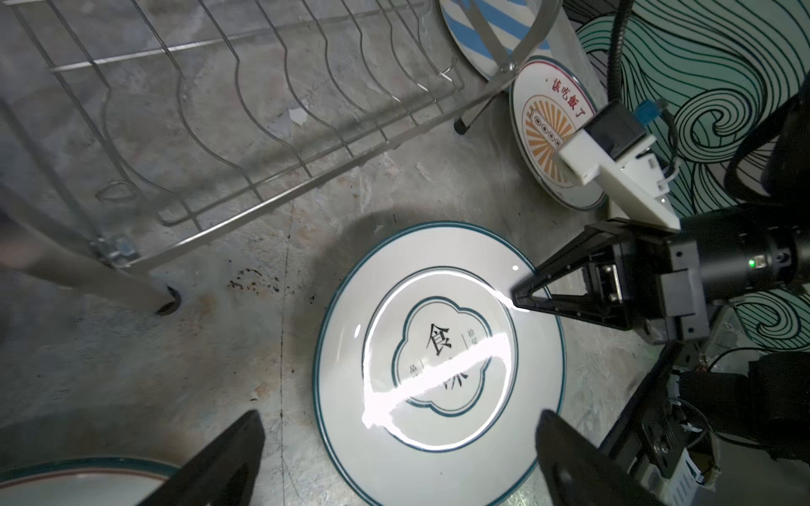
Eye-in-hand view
**Would the rack @ x=299, y=127 remain out ahead of the end effector after it moves 20 inches forward?**
no

**For the fingers to point straight at the rack @ x=299, y=127, how much horizontal and vertical travel is needed (inches)?**
Go 3.2 inches to the left and 2.9 inches up.

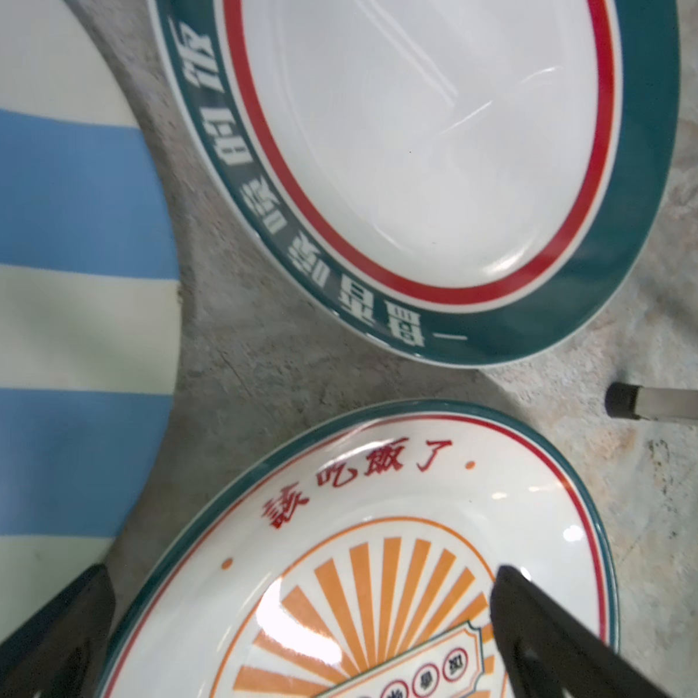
**Would the red-and-teal-rimmed plate @ x=319, y=587 remain out ahead of the end effector after it moves 2 inches forward?**
no

**For the fingers to point straight at the red-and-teal-rimmed plate @ x=319, y=587, how much horizontal and vertical travel is needed (inches)?**
Go 0.3 inches to the right and 1.3 inches down.

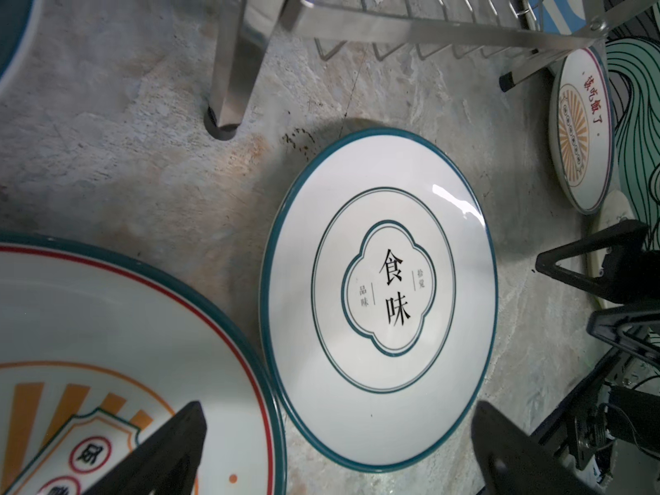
**For the fingers to point straight at the red-and-teal-rimmed plate @ x=86, y=344, how much horizontal and vertical travel is needed (inches)?**
Go 3.7 inches to the left and 0.4 inches up.

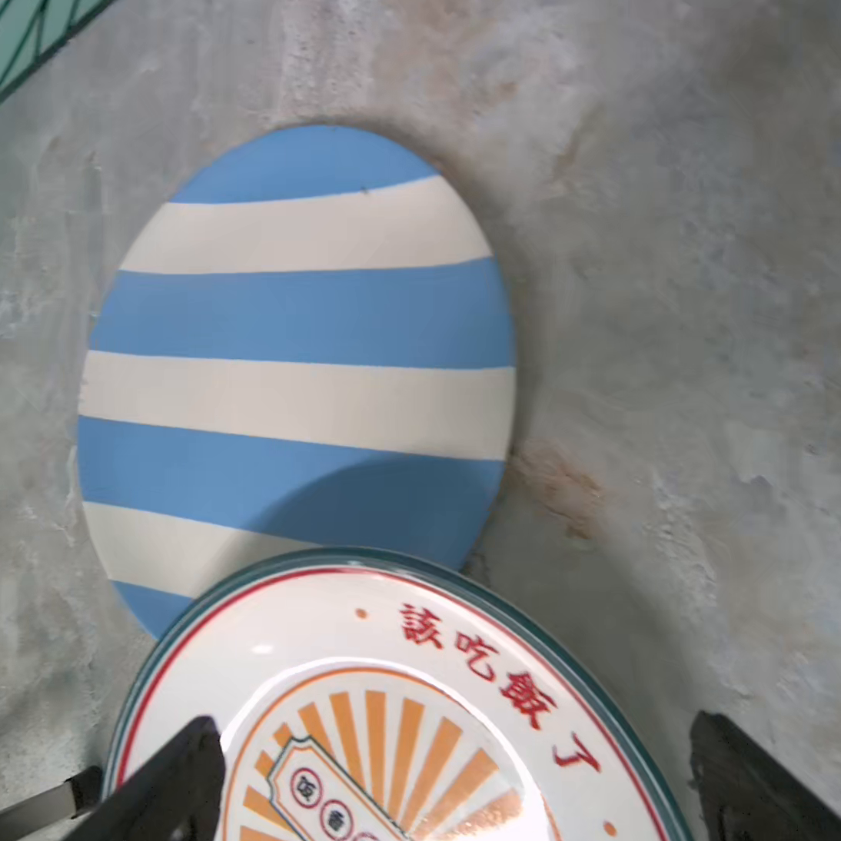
**For the fingers to point straight at the red-and-teal-rimmed plate @ x=441, y=780, how much horizontal and vertical travel is needed (inches)?**
Go 0.1 inches to the left and 2.9 inches down.

